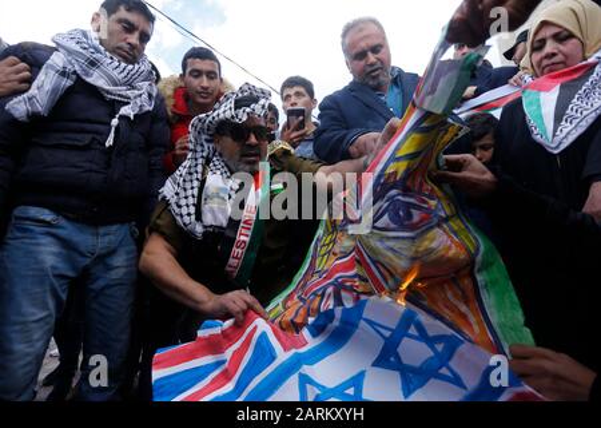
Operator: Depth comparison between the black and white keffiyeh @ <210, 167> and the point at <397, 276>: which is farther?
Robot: the black and white keffiyeh @ <210, 167>
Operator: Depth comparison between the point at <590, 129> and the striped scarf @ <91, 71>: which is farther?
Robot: the striped scarf @ <91, 71>
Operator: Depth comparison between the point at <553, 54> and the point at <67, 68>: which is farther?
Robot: the point at <67, 68>
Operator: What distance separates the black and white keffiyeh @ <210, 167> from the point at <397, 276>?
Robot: 0.8 m
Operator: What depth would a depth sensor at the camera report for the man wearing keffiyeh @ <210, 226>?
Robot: 2.0 m
